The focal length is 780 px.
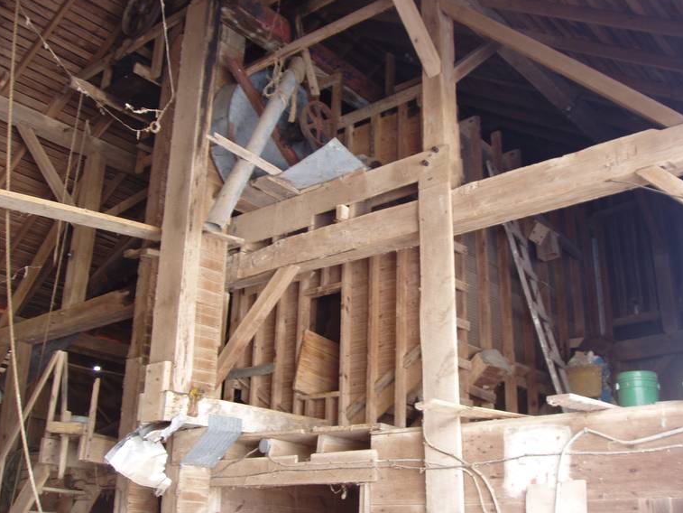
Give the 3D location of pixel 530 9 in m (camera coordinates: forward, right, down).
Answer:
(7.14, 1.73, -2.26)

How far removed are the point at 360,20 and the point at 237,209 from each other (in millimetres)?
2247

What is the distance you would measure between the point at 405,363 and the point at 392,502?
1971mm

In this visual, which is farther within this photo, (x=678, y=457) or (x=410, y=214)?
(x=410, y=214)

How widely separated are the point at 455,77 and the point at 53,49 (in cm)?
524

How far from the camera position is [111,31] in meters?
9.56

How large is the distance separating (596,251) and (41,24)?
8.27 m

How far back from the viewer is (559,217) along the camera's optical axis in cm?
1119

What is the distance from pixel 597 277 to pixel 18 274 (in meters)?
8.36

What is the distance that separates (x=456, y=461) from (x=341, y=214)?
256 centimetres

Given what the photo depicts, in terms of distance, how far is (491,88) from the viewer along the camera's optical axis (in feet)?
32.4

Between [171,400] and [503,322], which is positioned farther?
[503,322]

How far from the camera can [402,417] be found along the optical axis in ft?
24.0

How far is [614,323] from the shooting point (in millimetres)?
11542

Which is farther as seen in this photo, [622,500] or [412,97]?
[412,97]

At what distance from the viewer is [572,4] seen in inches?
273

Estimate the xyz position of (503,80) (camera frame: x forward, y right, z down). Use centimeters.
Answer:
(949, 197, -213)

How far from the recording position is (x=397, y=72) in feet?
34.9

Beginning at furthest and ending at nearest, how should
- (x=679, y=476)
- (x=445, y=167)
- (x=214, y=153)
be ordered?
(x=214, y=153), (x=445, y=167), (x=679, y=476)

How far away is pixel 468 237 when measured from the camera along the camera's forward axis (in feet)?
28.7

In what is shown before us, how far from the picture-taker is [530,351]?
31.1ft

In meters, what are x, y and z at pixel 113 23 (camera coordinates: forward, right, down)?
(9.51, -2.78, -2.84)

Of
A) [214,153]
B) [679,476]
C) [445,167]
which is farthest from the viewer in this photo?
[214,153]
